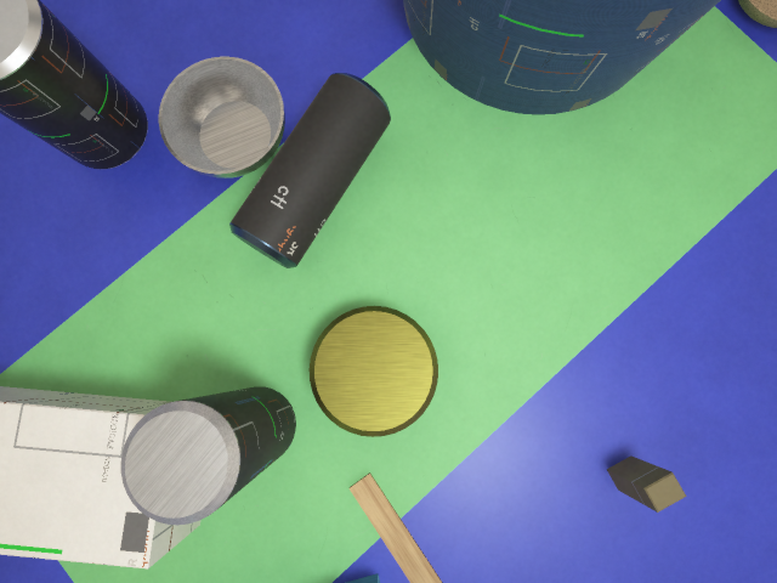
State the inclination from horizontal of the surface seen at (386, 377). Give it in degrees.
0°

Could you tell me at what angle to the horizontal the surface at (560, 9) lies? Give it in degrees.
84°

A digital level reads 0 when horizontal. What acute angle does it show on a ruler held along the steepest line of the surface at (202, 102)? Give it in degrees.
52°

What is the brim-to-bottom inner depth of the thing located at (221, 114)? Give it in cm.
3.1 cm

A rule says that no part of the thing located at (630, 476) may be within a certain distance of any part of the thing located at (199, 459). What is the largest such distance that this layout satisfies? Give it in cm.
21.8 cm

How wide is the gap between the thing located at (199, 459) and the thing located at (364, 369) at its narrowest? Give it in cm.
2.1 cm

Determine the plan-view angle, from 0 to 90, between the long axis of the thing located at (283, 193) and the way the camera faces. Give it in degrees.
35°

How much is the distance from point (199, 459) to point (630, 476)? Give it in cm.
26.0 cm

